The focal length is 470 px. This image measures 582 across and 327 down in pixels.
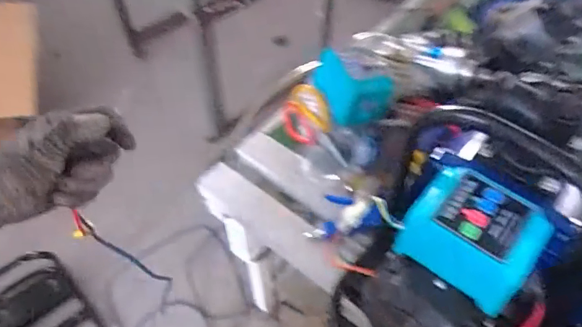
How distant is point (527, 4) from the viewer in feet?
2.615

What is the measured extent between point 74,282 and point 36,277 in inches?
5.58

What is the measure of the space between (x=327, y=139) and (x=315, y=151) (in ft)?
0.112

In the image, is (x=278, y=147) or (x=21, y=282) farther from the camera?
(x=21, y=282)

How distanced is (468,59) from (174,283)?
1.068m

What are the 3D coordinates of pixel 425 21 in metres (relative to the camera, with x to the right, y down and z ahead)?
(0.297, -0.314, 1.044)

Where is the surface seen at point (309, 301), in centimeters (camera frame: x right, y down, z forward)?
(5.4, 39.4, 135.3)

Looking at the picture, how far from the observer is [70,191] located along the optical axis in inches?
17.79

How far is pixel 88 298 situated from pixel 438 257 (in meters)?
1.205

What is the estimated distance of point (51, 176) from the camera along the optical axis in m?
0.416

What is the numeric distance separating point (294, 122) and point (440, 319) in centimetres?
48.2

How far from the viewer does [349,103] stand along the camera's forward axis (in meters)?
0.831

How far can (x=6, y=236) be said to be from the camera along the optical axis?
1141 millimetres

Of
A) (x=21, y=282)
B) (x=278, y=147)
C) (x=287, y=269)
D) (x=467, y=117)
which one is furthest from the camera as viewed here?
(x=21, y=282)

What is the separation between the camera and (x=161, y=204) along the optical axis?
177.2cm

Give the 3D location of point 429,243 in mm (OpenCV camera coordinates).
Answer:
(152, 87, 518)

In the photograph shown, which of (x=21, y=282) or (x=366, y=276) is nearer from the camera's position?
(x=366, y=276)

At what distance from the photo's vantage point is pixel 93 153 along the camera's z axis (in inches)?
17.71

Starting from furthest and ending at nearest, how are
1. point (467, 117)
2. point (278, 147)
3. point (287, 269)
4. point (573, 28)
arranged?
point (287, 269)
point (278, 147)
point (573, 28)
point (467, 117)

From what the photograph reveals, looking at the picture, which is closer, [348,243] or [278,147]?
[348,243]

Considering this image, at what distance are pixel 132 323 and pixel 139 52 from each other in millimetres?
1295

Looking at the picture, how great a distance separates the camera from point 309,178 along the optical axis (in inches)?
31.69

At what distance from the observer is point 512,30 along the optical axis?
83.0cm
